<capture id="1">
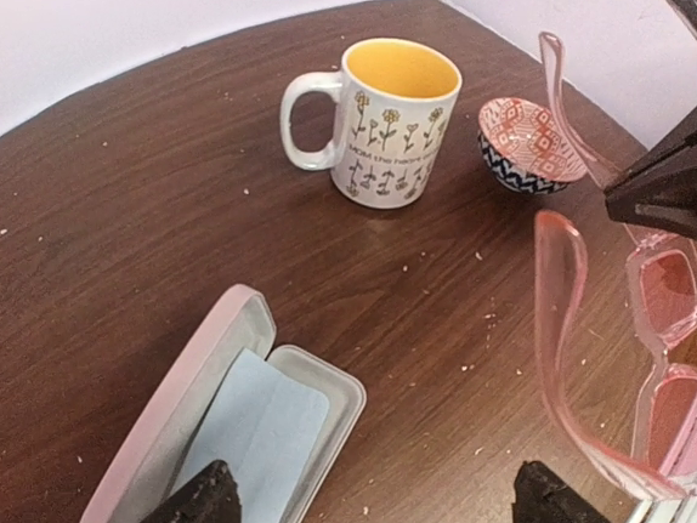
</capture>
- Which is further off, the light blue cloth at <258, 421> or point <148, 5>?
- Point <148, 5>
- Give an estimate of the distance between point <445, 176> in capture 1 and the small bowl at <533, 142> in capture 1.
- 116 millimetres
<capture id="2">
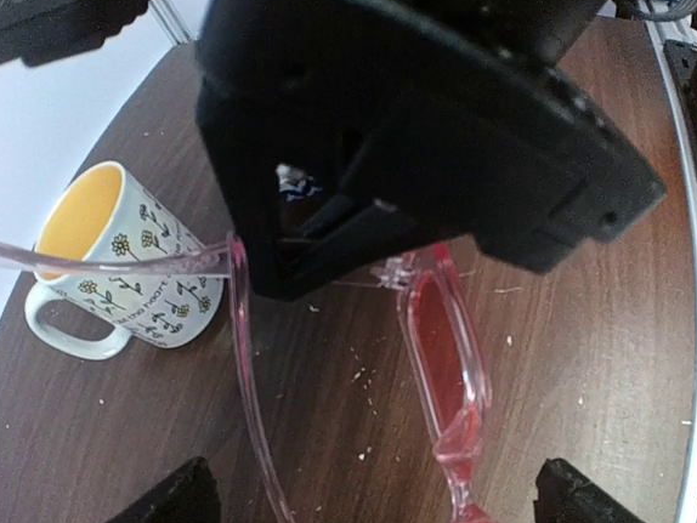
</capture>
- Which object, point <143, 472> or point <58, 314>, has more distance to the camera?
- Point <58, 314>
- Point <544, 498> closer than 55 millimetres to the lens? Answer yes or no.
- No
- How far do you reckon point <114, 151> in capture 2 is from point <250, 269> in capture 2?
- 492 millimetres
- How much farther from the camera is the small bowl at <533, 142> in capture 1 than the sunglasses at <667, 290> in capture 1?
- 227 millimetres
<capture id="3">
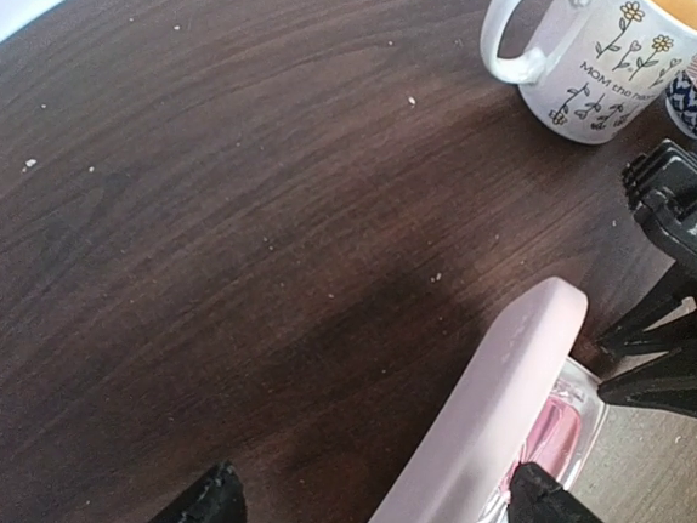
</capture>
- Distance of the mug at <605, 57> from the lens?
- 168 millimetres
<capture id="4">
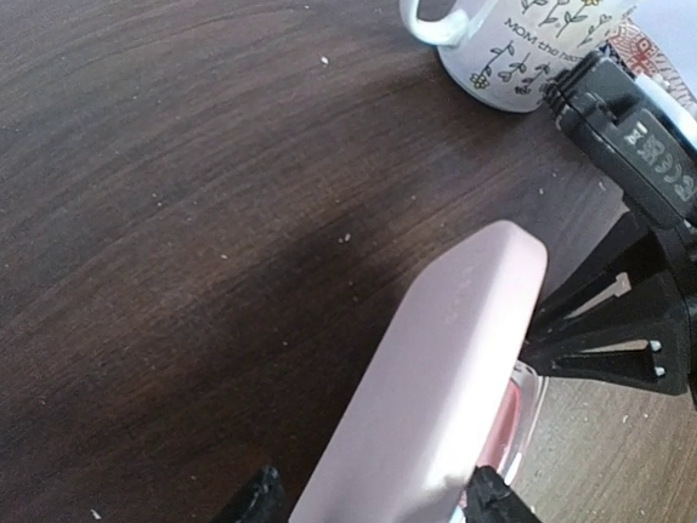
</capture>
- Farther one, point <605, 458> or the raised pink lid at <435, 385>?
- Point <605, 458>
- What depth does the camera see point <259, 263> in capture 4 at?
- 170 millimetres
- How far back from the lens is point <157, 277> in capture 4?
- 157 millimetres
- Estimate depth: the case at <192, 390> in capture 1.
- 182 millimetres
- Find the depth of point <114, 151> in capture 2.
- 484 millimetres
